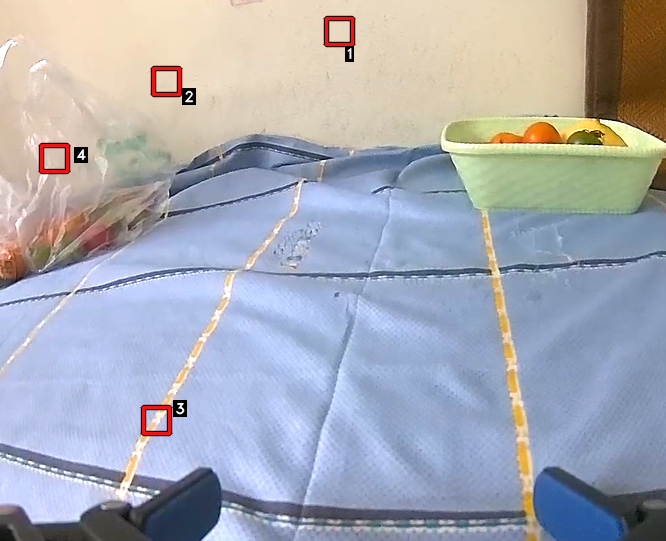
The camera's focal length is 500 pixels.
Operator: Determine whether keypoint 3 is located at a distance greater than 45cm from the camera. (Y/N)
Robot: N
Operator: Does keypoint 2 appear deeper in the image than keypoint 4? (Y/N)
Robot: Y
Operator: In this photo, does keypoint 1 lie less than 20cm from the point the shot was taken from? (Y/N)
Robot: N
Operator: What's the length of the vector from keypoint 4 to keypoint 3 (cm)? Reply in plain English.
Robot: Approximately 33.1cm.
